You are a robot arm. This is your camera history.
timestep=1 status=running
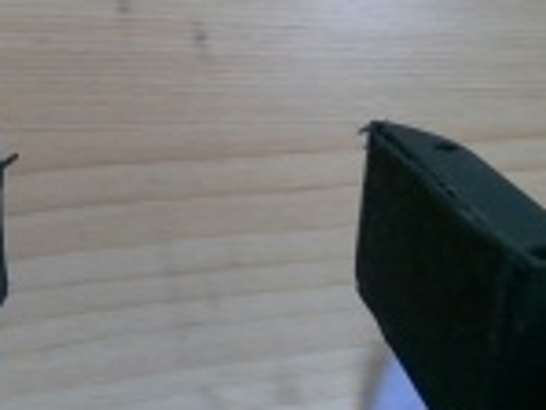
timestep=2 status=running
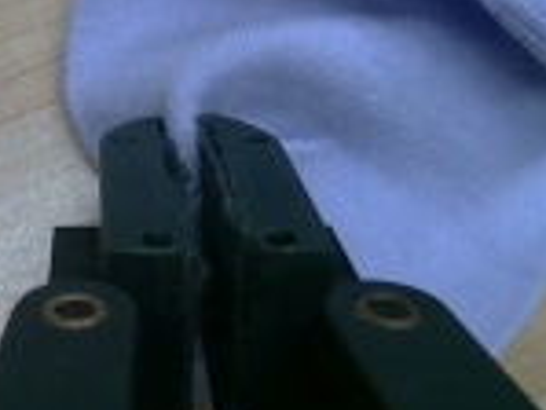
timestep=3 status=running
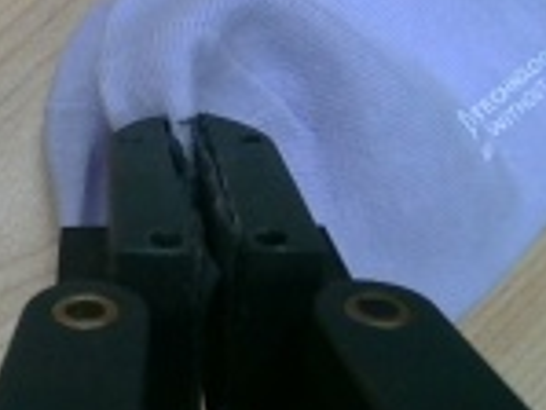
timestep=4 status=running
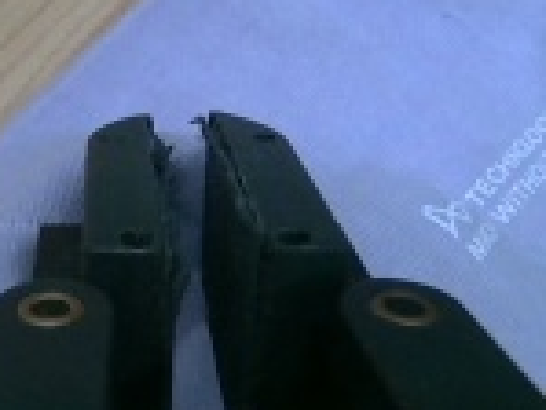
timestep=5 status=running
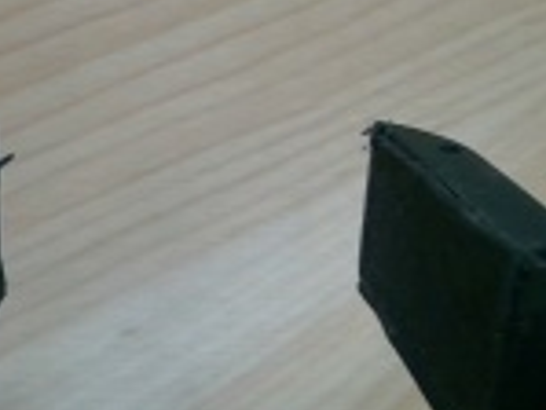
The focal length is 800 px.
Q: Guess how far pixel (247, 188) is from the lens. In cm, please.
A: 17.8cm.
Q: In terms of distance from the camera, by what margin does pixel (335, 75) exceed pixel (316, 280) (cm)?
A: 2.9cm.
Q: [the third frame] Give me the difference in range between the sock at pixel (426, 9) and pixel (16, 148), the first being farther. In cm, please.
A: 2.2cm.
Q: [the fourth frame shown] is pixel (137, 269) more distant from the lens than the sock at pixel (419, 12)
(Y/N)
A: N.
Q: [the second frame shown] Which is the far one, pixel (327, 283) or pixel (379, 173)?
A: Pixel (379, 173).
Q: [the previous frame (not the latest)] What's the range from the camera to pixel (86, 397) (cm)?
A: 6.1cm.
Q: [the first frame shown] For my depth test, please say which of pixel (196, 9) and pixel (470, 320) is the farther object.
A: Pixel (196, 9).
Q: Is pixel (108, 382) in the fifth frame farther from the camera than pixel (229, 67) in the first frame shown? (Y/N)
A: N.
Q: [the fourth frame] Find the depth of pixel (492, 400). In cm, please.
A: 6.4cm.
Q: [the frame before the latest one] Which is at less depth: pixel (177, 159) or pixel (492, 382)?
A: Pixel (492, 382).
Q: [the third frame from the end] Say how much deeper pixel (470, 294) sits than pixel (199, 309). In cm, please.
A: 5.9cm.
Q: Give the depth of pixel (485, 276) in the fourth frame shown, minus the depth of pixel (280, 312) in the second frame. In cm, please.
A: 3.4cm.
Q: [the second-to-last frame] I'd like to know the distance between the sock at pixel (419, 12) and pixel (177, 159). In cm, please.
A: 4.8cm.
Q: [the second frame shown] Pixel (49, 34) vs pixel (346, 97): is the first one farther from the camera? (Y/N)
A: Y.
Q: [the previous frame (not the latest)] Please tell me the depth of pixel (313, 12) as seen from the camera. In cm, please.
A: 12.6cm.
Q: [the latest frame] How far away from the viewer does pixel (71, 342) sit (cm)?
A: 15.1cm.
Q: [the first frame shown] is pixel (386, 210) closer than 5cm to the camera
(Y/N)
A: N.
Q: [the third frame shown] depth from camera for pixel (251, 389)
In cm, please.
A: 8.2cm.
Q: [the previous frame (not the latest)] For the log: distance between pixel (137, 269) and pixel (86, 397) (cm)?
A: 1.9cm.
